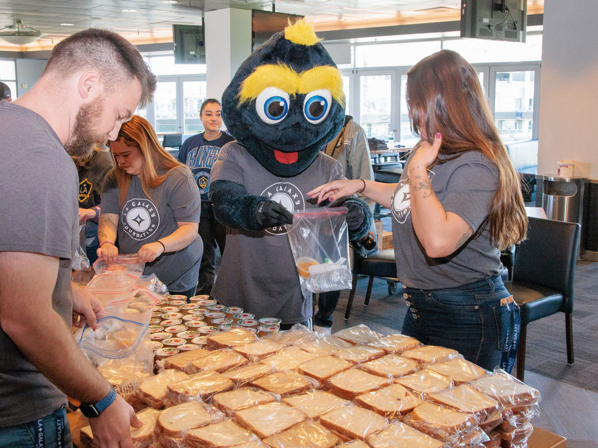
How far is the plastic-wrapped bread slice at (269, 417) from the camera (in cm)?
122.5
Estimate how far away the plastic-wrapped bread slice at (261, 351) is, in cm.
156.5
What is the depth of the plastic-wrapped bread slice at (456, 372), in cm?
142.9
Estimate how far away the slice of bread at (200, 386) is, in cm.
136.2
